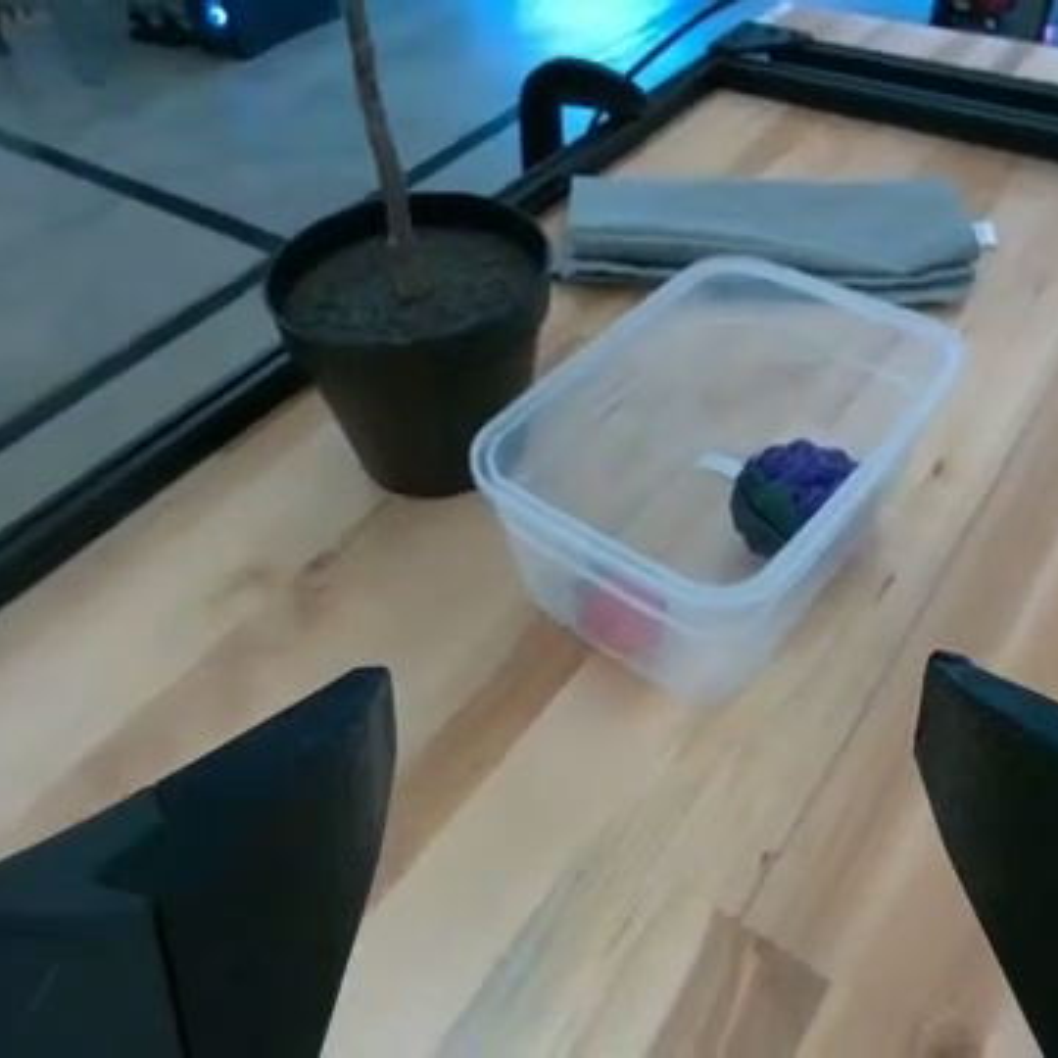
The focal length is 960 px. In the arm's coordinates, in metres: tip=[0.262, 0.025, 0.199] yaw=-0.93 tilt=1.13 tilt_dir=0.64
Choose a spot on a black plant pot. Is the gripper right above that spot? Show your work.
Black plant pot: at (412, 392)
Spot straight below the gripper: below the image
Offset right in the image ≈ -0.070 m
Offset up in the image ≈ 0.246 m
Image right, in the arm's axes = (cos(yaw), sin(yaw)) = (cos(-0.93), sin(-0.93)) = (0.598, -0.802)
Image up, in the arm's axes = (-sin(yaw), cos(yaw)) = (0.802, 0.598)
Move = offset right × image right + offset up × image up = -0.070 × (0.598, -0.802) + 0.246 × (0.802, 0.598) = (0.155, 0.203) m
Goal = tip + move = (0.262, 0.025) + (0.155, 0.203) = (0.417, 0.228) m
Distance to move = √(0.155² + 0.203²) = 0.255 m
Lined up (within 0.02 m)? 0.255 ≥ 0.02, so no
